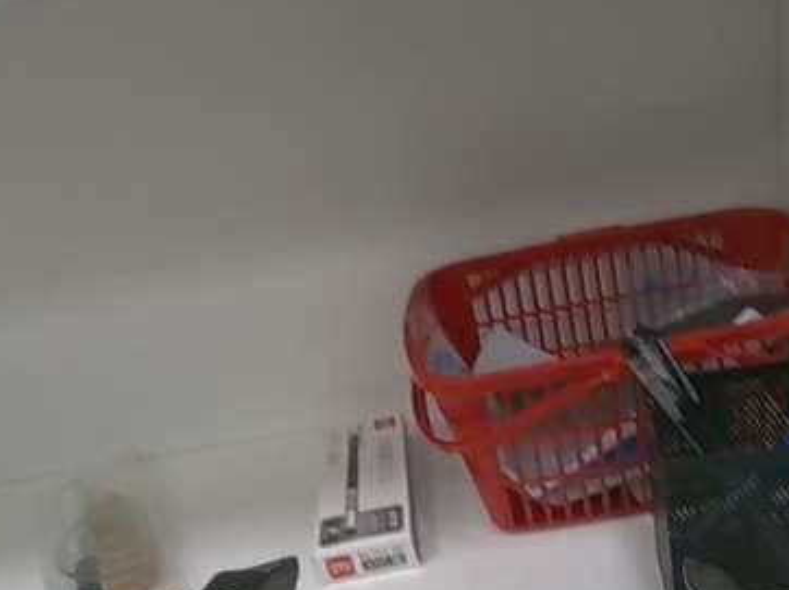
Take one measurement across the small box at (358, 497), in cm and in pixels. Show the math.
Real size ≈ 5.7 cm
Edge pixels: (318, 502), (409, 493)
Apparent size = √((409 − 318)² + (502 − 493)²) = 91 px
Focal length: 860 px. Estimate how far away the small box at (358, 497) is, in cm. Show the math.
Depth = focal length × real size / apparent size = 860 × 5.7 / 91 = 53.9 cm
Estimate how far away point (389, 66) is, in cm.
52.3
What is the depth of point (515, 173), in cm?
55.6
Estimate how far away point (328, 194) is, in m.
0.56
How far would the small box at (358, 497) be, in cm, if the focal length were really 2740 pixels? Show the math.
Depth = focal length × real size / apparent size = 2740 × 5.7 / 91 = 171.6 cm
